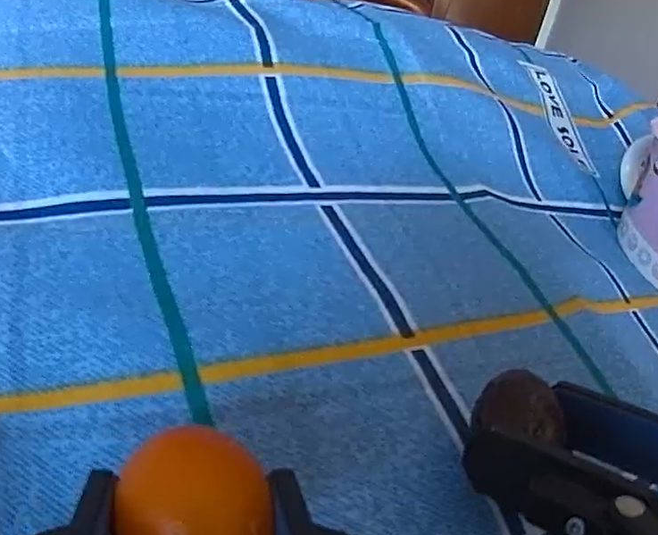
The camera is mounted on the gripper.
the point at (578, 420) or the point at (229, 440) nearer to camera
Answer in JSON. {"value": "point at (229, 440)"}
Tell me how far into the scene the point at (613, 310) sits, measured from the camera. Use millimeters. A rough figure will do. Answer in JSON. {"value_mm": 248}
Could you tell me how far apart the point at (229, 440) and the point at (391, 438) really are? Use millimeters. A rough figure will do. Answer in JSON. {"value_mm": 61}
Kindly provide the distance between the point at (52, 309) and the point at (613, 310). Use millimeters. A rough figure will do. Answer in JSON. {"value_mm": 248}
Which is closer to where the photo was taken from, the point at (145, 301) or the point at (369, 163)? Answer in JSON. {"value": "point at (145, 301)"}
85 millimeters: is the point at (52, 309) farther than that from the camera? Answer in JSON. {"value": true}
